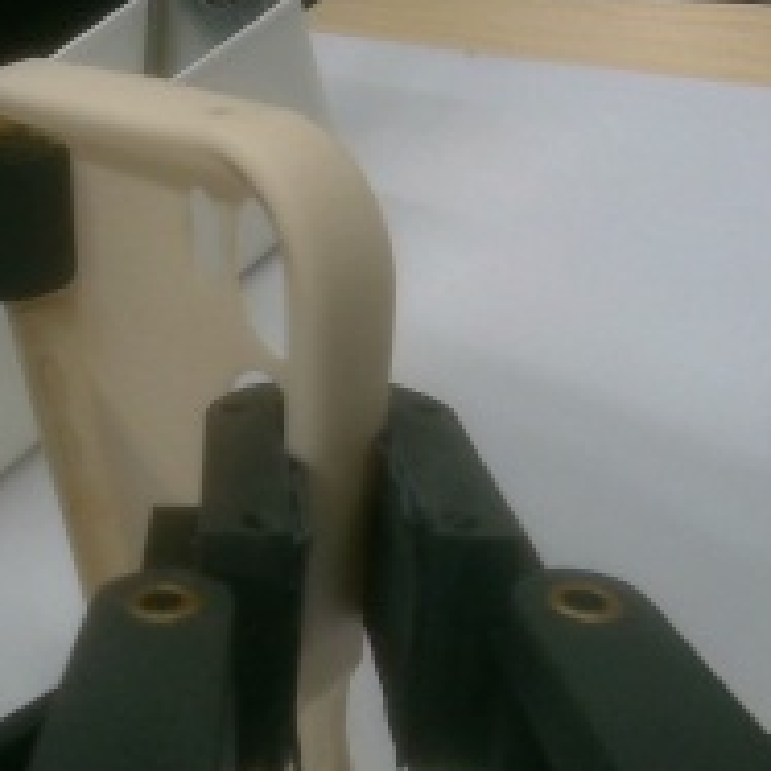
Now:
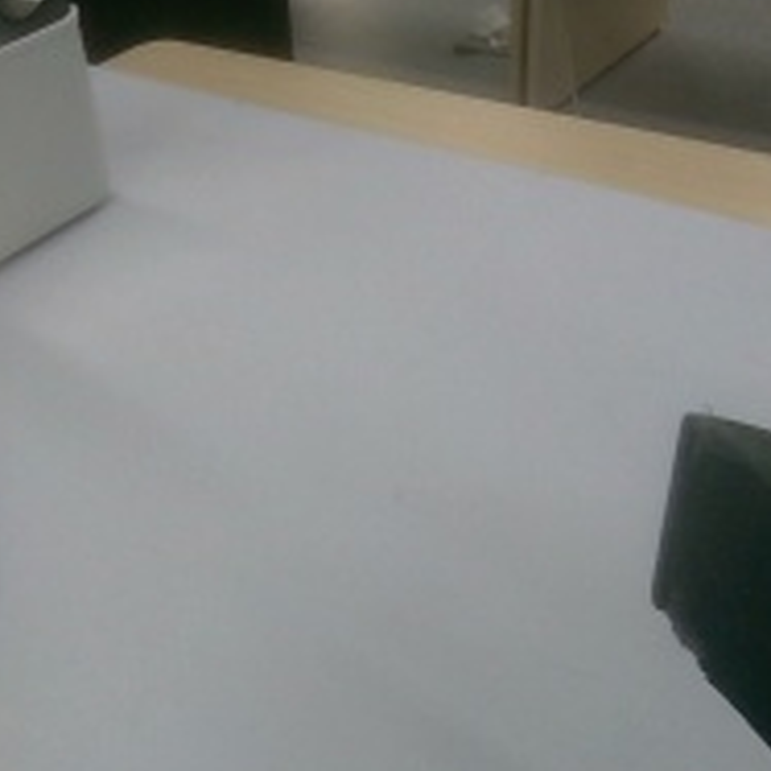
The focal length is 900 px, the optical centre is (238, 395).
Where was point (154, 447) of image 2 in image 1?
hidden
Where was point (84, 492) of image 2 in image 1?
hidden
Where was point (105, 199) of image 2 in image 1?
hidden
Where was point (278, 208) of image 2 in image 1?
[552, 185]
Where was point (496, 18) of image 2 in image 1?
out of view
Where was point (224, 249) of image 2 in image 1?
[496, 244]
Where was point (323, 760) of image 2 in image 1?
out of view
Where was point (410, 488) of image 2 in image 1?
out of view
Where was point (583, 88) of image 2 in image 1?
out of view
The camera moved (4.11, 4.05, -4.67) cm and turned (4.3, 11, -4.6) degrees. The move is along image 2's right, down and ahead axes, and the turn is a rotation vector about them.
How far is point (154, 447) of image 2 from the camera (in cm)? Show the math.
Match in image 1: hidden, so can't triangulate
Estimated depth ≈ 31.9 cm
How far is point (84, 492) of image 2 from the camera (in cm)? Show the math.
Match in image 1: hidden, so can't triangulate
Estimated depth ≈ 30.8 cm
